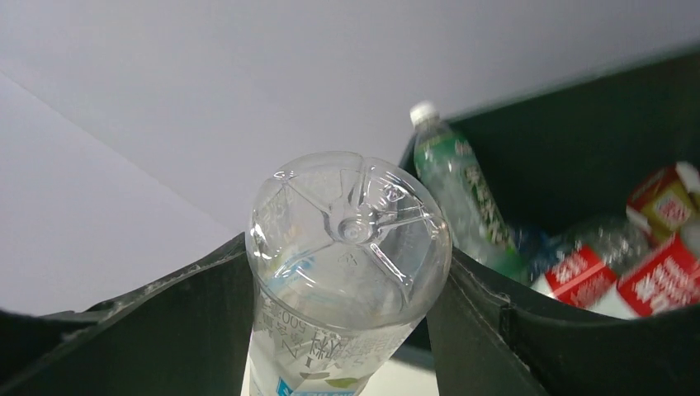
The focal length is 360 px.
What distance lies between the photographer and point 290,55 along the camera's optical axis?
508 mm

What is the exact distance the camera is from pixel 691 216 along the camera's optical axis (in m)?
0.26

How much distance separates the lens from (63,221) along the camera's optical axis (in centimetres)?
76.4

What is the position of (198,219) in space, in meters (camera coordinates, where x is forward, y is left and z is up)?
(0.991, 0.415, -0.066)

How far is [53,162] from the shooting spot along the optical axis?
77.5cm

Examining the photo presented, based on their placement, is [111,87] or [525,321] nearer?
[525,321]

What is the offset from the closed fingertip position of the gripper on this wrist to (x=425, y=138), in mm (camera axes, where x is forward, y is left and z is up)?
(236, -87, 81)

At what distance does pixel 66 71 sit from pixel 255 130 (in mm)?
403

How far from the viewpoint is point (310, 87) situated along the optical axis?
0.54m

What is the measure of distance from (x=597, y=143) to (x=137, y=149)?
2.962 ft

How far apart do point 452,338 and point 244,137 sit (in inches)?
25.12

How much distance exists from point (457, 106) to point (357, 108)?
14.8 cm

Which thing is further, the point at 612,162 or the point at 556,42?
the point at 556,42

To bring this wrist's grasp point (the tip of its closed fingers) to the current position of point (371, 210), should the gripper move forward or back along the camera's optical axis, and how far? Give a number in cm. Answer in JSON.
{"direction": "back", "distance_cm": 2.7}

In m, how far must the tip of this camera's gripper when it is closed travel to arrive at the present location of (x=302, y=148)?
0.52

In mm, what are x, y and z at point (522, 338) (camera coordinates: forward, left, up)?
(67, -33, -27)

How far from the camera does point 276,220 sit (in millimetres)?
117

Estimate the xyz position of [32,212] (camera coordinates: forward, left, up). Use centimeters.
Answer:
(73.0, 65.2, -3.3)

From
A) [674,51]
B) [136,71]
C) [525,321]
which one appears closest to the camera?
[525,321]

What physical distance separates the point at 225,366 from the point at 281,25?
1.538 ft

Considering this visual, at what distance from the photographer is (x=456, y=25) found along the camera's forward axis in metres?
0.41

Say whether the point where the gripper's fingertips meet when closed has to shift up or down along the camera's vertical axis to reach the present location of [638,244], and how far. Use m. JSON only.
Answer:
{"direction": "down", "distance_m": 0.024}

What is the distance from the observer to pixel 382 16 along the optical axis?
427 mm

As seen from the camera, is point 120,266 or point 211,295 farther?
point 120,266

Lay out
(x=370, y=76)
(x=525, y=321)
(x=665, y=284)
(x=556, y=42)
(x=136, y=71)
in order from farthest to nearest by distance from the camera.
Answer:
(x=136, y=71) → (x=370, y=76) → (x=556, y=42) → (x=665, y=284) → (x=525, y=321)

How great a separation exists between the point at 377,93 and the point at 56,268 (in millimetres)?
752

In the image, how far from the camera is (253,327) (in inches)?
4.94
